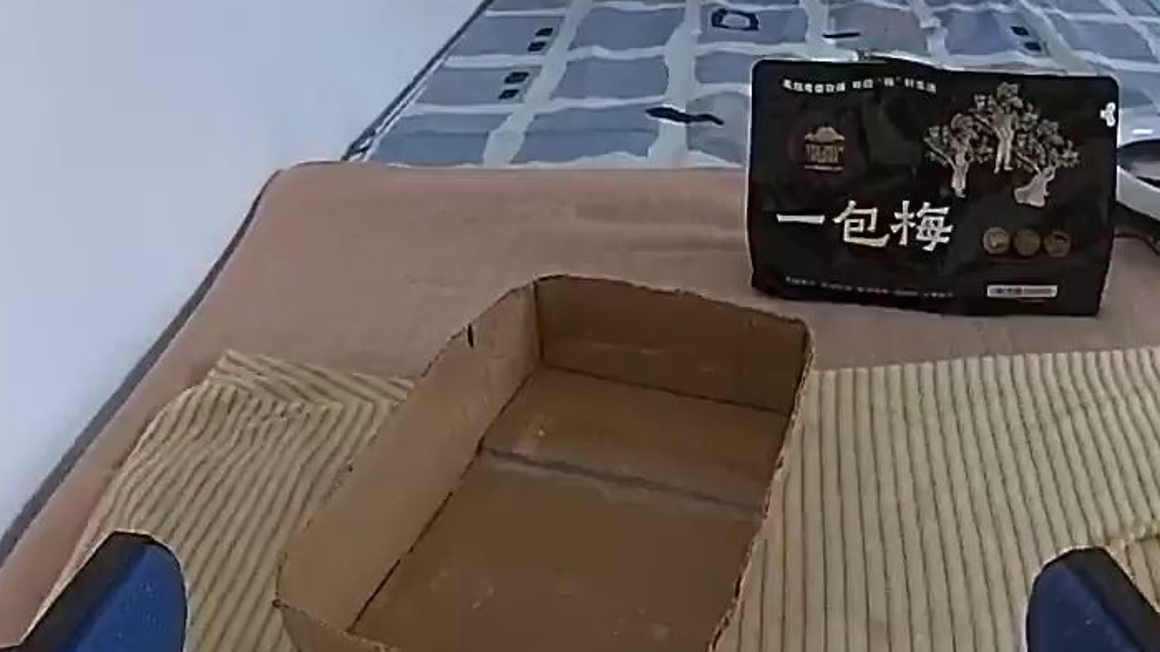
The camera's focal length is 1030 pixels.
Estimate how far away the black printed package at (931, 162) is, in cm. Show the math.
Actual span ≈ 14.9 cm
Endpoints: (921, 306), (939, 68)
Span in the image = √((939 - 921)² + (306 - 68)²) = 239 px
Depth = focal length × actual span / span in the image = 1030 × 14.9 / 239 = 64.2 cm
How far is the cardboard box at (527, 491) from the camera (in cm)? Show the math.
Actual span ≈ 18.1 cm
Endpoints: (373, 438), (746, 568)
Span in the image = √((746 - 373)² + (568 - 438)²) = 395 px
Depth = focal length × actual span / span in the image = 1030 × 18.1 / 395 = 47.2 cm
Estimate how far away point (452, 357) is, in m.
0.512
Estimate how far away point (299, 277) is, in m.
0.706
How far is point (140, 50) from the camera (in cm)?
63.1
